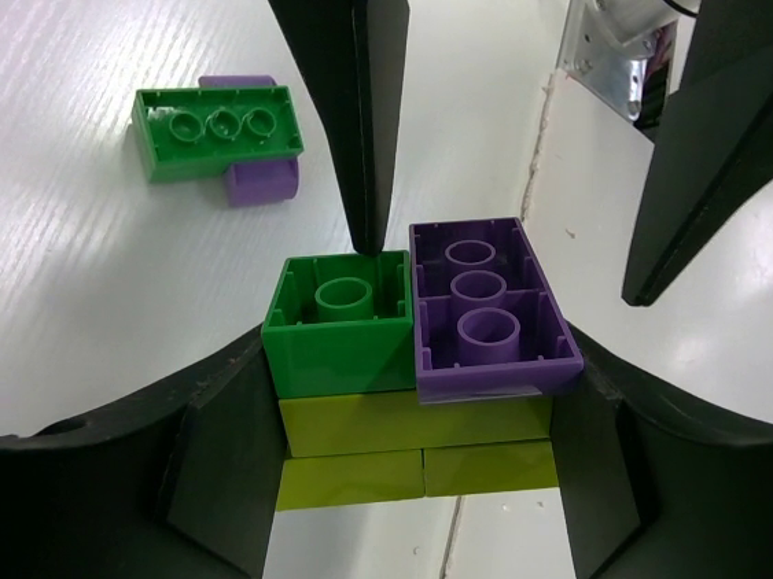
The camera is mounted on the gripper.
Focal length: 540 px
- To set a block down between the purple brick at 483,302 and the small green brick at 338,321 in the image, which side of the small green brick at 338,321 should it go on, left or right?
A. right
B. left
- A. right
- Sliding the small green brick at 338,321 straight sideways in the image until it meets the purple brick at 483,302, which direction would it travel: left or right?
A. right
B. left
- A. right
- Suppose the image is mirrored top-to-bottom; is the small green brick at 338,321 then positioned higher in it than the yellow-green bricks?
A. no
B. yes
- A. no
